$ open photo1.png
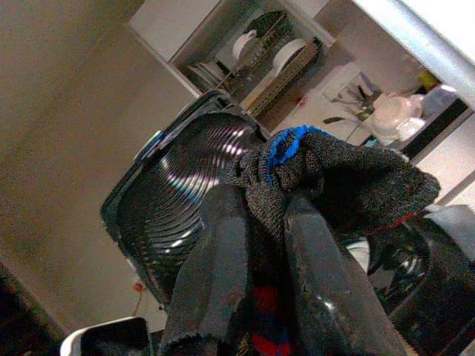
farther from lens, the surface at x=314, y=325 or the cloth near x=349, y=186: The cloth near x=349, y=186.
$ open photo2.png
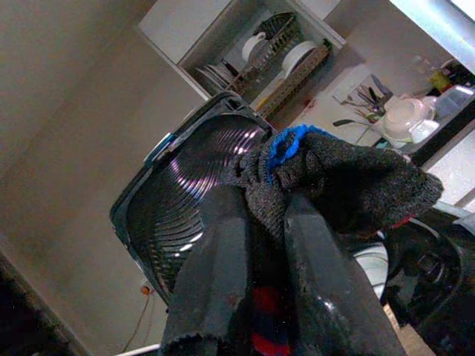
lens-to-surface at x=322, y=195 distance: 10.7 centimetres.
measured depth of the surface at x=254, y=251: 7.9 centimetres.
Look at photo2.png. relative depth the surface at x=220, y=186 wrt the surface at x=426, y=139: -87.4 centimetres.
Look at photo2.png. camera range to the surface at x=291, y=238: 7.2 centimetres.
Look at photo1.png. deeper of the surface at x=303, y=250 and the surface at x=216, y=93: The surface at x=216, y=93.
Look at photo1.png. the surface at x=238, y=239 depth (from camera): 6.7 centimetres.
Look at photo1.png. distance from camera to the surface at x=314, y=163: 9.7 centimetres.
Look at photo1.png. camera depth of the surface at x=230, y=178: 9.3 centimetres.
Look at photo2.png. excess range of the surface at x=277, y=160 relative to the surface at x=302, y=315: 3.7 centimetres.
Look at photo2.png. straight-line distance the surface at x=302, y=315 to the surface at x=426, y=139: 109.4 centimetres.
